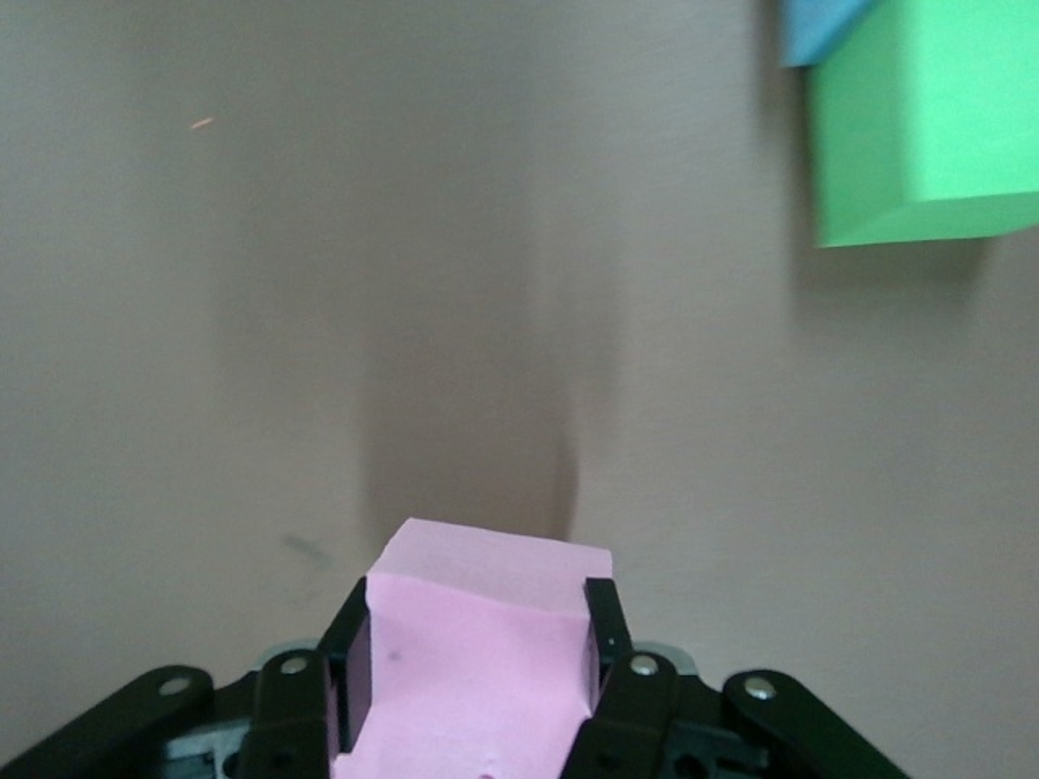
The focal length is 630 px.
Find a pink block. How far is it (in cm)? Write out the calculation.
Position in the image: (481, 672)
Endpoints: (372, 647), (588, 682)
Size in the image = √((588 − 372)² + (682 − 647)²) = 219 px
Physical size ≈ 4.7 cm
Distance from the camera = focal length × physical size / size in the image = 630 × 4.7 / 219 = 13.5 cm
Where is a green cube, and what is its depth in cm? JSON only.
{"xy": [926, 101], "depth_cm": 16.0}
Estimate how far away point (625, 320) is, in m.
0.225
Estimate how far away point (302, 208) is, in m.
0.229
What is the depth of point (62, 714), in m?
0.244
